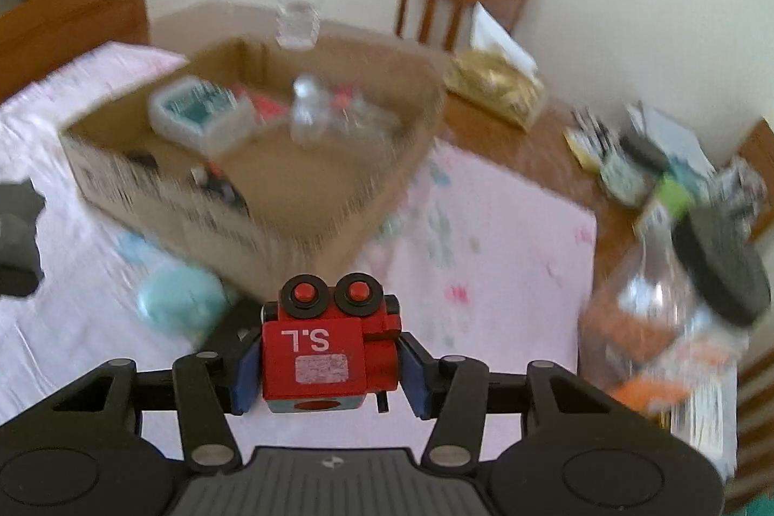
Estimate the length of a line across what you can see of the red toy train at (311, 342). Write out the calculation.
Actual span ≈ 4.3 cm
Edge pixels: (262, 343), (395, 341)
Span in the image = √((395 − 262)² + (343 − 341)²) = 133 px
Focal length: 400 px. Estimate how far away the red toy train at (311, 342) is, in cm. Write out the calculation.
Depth = focal length × actual span / span in the image = 400 × 4.3 / 133 = 12.9 cm
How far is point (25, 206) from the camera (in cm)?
17.2
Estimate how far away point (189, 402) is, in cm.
7.2
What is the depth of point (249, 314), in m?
0.253
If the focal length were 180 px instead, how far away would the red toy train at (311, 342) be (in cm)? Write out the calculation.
Depth = focal length × actual span / span in the image = 180 × 4.3 / 133 = 5.8 cm
